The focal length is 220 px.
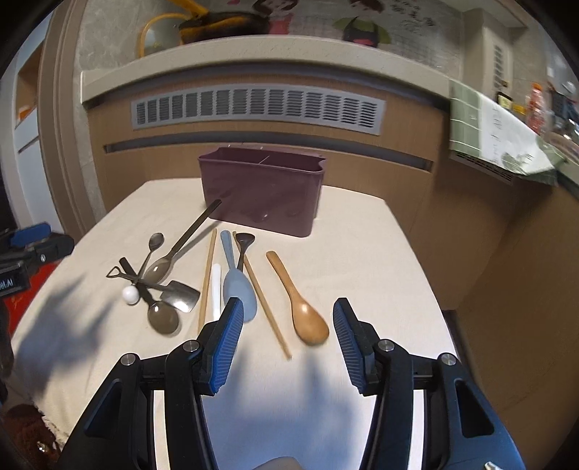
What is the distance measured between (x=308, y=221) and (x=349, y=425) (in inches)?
10.08

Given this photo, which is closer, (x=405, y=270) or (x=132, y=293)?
(x=132, y=293)

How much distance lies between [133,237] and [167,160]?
259 millimetres

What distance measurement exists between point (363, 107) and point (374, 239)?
0.879 feet

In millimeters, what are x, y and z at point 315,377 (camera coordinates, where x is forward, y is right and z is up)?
(168, 24, -114)

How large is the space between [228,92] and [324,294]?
421mm

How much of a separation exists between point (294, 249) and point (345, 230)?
99 millimetres

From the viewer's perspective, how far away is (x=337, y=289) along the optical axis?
252 millimetres

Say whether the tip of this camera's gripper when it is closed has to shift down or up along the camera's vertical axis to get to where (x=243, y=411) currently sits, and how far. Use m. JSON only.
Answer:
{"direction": "down", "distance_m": 0.095}

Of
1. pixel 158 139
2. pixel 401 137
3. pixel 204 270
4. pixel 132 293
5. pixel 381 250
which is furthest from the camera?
pixel 158 139

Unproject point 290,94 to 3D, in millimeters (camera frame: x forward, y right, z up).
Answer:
(365, 3, 297)

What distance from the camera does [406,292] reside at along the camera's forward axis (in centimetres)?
25.2

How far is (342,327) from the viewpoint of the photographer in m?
0.099

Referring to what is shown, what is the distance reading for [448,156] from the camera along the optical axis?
1.289 feet

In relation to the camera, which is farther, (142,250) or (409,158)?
(409,158)

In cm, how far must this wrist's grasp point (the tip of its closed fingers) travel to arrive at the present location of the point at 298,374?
8.5

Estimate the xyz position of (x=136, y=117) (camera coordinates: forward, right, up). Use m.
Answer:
(0.387, -0.373, 0.317)

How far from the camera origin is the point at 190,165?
46.9 cm

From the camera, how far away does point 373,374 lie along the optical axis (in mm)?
64

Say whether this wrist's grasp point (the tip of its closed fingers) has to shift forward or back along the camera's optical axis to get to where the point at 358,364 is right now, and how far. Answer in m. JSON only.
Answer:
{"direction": "back", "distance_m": 0.056}

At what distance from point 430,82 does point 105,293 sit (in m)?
0.648

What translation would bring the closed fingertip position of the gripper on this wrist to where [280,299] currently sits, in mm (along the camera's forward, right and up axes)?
(105, -9, -22)

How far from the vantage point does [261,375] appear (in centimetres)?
16.6

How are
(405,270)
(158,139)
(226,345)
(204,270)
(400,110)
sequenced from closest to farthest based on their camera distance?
(226,345) → (204,270) → (405,270) → (400,110) → (158,139)

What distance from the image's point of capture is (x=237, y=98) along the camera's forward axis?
1.227 ft

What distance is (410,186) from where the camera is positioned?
0.451m

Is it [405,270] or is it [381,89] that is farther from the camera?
[381,89]
